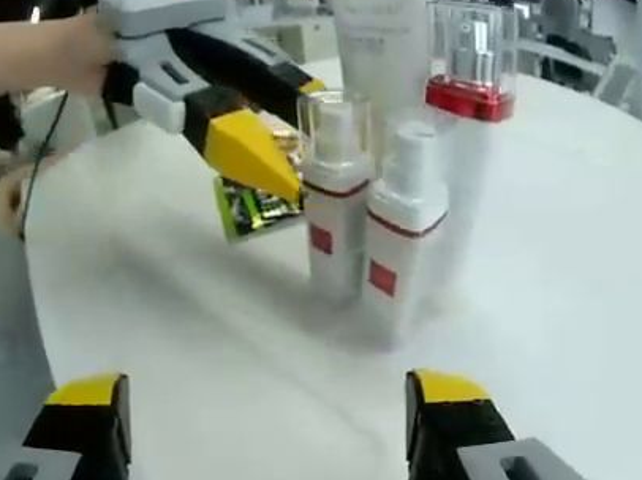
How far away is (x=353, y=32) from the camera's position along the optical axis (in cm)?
15.0

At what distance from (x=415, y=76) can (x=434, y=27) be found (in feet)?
0.09

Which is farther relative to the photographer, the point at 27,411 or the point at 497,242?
the point at 497,242

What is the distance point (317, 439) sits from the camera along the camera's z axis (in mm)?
141

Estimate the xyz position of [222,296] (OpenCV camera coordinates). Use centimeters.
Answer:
(-6.5, 3.8, 21.5)

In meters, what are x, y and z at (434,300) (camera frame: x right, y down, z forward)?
(0.073, 0.039, 0.204)

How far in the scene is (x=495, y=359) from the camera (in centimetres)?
16.7

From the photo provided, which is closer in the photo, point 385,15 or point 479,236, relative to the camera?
point 385,15

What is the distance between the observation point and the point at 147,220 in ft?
0.95

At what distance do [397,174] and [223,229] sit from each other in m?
0.19

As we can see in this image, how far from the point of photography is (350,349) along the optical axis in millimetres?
181

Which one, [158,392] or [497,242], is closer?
[158,392]

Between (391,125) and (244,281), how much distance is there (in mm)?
150

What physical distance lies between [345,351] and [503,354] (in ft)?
0.31

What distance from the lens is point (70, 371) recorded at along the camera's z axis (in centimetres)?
16.0

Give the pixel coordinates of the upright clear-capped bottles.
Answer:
(400,221)

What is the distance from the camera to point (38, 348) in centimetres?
17.7

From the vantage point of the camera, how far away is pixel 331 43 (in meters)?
2.49
